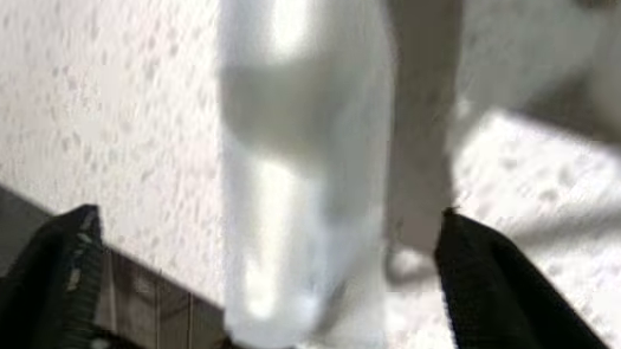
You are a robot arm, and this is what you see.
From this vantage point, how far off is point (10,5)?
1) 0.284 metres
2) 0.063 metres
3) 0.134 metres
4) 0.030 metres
1)
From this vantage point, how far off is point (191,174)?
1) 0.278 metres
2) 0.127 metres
1)
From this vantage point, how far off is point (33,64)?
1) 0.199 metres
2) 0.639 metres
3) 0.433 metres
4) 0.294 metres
4)
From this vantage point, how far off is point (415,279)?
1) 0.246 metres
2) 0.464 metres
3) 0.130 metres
1)
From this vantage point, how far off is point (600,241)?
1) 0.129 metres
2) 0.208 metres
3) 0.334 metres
2)
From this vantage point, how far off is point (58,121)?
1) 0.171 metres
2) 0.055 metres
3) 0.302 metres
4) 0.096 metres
3)
